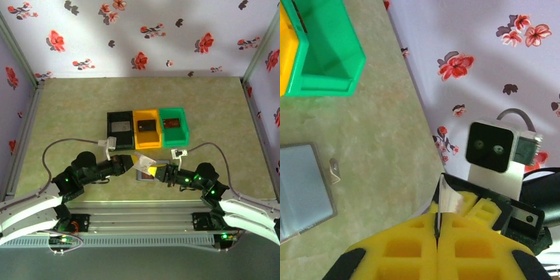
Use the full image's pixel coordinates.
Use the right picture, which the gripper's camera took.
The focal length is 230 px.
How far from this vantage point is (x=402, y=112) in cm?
58.8

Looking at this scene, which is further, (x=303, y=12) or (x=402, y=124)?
(x=402, y=124)

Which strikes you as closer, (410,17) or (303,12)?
(303,12)

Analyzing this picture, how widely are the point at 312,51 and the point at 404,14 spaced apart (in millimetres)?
490

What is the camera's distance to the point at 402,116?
57.9 cm

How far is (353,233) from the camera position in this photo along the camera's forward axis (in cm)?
33.0

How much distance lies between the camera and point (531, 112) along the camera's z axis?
0.64 metres

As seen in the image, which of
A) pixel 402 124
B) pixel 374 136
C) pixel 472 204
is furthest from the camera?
pixel 402 124

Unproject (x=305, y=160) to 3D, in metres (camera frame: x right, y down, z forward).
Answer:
(-0.142, 0.026, 0.293)

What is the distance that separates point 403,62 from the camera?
70.3 centimetres

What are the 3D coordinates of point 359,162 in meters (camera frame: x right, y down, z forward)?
(-0.101, 0.037, 0.388)

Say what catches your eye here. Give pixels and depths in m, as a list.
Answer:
- card holder (295, 184): 0.271 m

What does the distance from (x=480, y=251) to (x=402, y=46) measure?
2.603 feet

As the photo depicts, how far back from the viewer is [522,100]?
65.0cm

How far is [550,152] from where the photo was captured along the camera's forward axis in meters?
0.64

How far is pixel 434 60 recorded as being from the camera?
0.74 metres

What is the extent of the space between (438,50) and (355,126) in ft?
1.47

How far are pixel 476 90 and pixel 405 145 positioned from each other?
30.7 cm
